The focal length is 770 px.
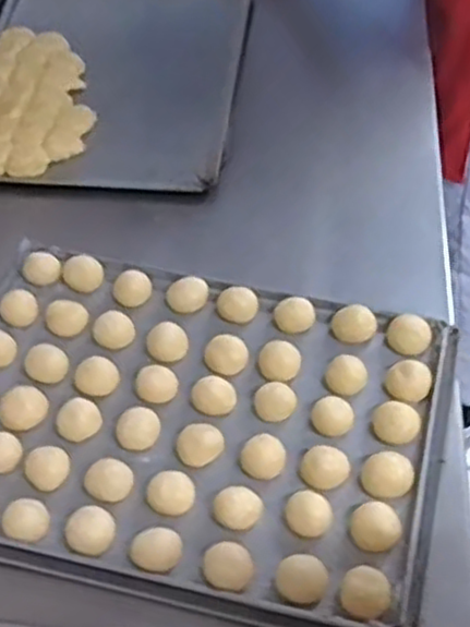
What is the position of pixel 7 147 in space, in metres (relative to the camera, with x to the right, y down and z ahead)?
(-0.265, -0.190, 0.930)

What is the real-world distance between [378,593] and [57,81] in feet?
2.553

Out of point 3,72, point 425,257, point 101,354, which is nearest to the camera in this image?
point 101,354

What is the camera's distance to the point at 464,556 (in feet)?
1.998

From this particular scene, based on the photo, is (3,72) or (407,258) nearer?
(407,258)

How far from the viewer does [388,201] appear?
90.1 cm

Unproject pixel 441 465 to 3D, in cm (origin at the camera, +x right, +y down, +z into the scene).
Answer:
(17.7, 13.0, 64.8)

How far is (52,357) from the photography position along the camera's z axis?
72.6cm

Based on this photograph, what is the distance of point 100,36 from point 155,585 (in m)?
0.791

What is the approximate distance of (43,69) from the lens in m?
1.053

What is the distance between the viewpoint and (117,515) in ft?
2.084

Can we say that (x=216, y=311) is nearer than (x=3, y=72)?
Yes

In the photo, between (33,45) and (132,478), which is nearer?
(132,478)

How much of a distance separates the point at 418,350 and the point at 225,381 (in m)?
0.186

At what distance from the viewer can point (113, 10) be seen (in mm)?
1144

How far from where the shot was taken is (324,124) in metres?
0.990

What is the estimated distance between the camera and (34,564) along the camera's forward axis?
605mm

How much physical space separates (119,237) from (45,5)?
1.471 feet

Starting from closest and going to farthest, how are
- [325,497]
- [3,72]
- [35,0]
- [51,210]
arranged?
[325,497] → [51,210] → [3,72] → [35,0]

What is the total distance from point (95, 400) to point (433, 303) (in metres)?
0.349

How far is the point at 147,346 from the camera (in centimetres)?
74.3

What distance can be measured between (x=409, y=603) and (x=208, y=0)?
88.8 cm

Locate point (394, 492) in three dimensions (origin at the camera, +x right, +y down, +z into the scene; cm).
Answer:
(13.2, 14.8, 62.6)
